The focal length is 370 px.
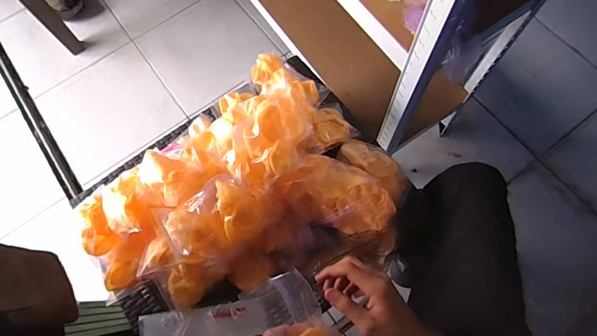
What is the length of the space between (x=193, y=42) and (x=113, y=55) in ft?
0.956

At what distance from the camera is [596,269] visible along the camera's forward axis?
0.966 meters

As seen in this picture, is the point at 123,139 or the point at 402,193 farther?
the point at 123,139

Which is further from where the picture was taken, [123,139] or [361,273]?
[123,139]

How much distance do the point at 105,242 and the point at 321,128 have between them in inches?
16.23

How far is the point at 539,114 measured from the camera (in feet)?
4.169

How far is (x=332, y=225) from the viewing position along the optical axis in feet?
1.968

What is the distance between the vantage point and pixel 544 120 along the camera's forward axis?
1278 millimetres

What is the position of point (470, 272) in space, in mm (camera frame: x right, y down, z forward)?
(264, 161, 569)

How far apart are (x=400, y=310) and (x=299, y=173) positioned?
0.266m

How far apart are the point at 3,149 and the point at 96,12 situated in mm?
600

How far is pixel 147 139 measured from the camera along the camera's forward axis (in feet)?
4.233

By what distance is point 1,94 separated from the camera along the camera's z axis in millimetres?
1386

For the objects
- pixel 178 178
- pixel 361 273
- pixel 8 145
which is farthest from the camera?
pixel 8 145

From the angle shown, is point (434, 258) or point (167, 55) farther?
point (167, 55)

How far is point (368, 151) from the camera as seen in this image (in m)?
0.677

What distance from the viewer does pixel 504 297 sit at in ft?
1.752

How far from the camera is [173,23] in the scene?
137.4cm

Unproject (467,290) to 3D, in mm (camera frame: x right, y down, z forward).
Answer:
(257, 187, 564)

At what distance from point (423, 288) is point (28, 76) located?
1.469 metres

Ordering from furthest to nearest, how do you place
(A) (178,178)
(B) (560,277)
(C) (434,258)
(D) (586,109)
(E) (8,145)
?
(E) (8,145)
(D) (586,109)
(B) (560,277)
(C) (434,258)
(A) (178,178)

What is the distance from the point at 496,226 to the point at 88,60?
4.556 ft

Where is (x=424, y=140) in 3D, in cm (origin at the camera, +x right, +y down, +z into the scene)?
(40.9, -9.1, 120.5)
